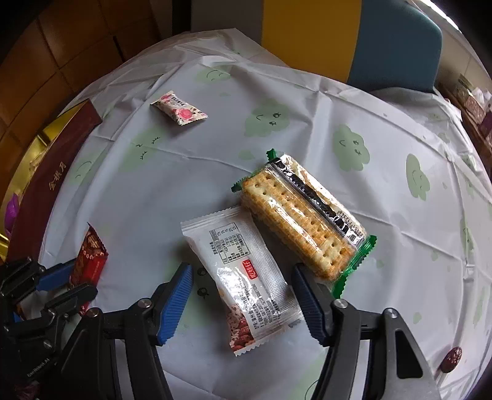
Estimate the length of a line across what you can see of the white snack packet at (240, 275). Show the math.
Physical span ≈ 3.8 cm
Edge pixels: (216, 286), (275, 261)
Span in the image = √((275 − 216)² + (286 − 261)²) = 64 px
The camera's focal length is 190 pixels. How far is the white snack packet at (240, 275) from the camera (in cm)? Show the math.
Distance = focal length × physical span ÷ span in the image = 190 × 3.8 ÷ 64 = 11.3 cm
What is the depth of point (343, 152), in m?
0.156
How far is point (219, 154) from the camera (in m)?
0.158
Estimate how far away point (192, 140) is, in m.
0.168
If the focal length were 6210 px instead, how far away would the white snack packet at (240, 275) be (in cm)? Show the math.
Distance = focal length × physical span ÷ span in the image = 6210 × 3.8 ÷ 64 = 368.7 cm
